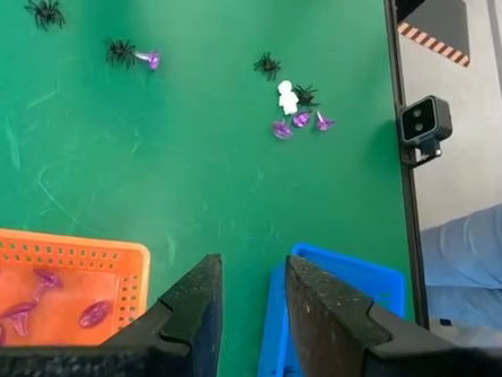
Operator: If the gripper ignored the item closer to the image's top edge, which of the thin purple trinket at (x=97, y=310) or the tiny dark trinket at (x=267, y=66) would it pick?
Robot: the thin purple trinket
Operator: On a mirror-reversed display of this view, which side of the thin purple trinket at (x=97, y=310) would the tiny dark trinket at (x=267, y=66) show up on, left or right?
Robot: left
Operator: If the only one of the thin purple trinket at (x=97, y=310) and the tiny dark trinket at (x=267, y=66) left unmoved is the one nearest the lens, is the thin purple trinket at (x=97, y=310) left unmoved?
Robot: yes
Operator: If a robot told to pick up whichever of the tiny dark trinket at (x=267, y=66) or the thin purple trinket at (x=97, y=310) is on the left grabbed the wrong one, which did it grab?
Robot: the tiny dark trinket
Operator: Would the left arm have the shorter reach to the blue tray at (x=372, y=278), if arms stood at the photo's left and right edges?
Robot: no
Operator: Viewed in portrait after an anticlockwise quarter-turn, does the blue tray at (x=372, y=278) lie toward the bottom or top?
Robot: top
